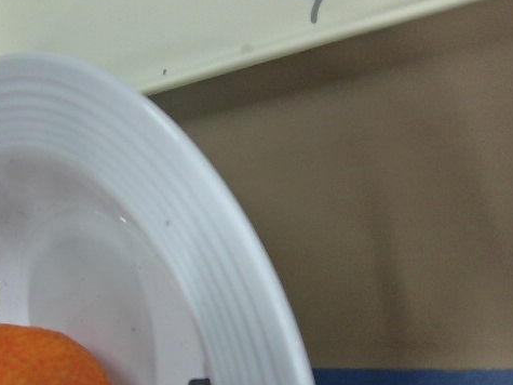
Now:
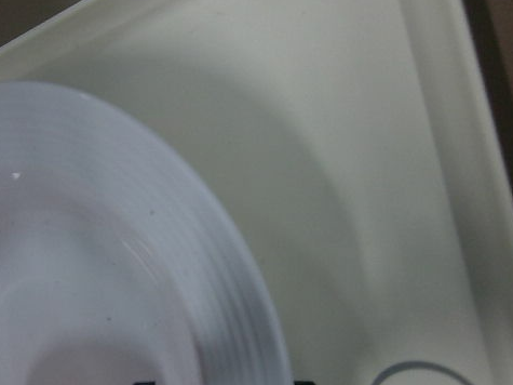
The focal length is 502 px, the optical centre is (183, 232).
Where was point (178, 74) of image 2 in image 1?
out of view
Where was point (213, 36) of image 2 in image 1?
out of view
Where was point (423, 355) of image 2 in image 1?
out of view
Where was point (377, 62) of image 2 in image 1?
out of view
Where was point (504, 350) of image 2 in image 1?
out of view
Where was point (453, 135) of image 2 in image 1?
out of view
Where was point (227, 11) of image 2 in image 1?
out of view
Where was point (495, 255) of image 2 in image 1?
out of view
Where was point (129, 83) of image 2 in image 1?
out of view
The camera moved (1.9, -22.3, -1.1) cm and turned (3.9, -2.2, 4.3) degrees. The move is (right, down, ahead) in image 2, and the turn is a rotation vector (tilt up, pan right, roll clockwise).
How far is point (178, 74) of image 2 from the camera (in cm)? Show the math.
Match in image 1: out of view, so can't triangulate
Depth by eye ≈ 18.8 cm
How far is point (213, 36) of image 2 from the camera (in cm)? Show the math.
Match in image 1: out of view, so can't triangulate
Depth by eye ≈ 18.0 cm
